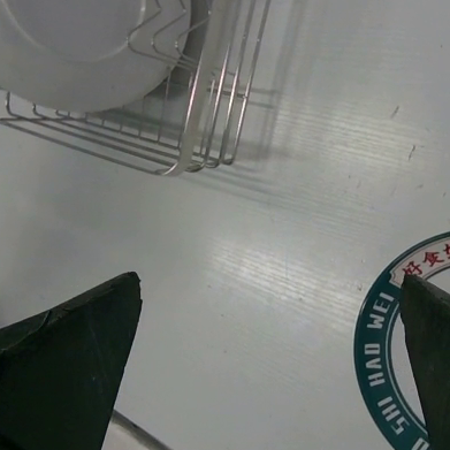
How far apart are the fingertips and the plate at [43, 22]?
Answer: 0.374 metres.
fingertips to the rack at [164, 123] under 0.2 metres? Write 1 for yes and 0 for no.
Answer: 0
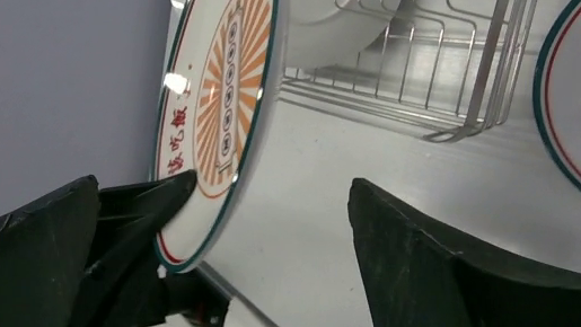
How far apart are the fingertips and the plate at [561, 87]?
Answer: 0.311 metres.
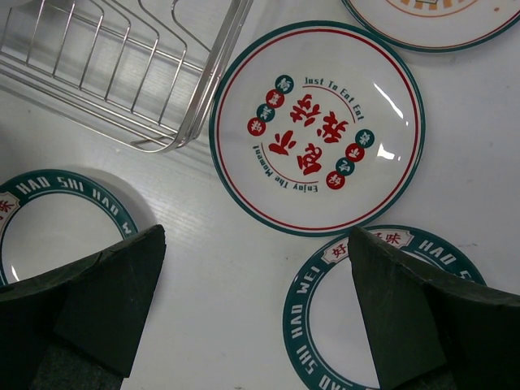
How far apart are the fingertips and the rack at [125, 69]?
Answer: 0.274 metres.
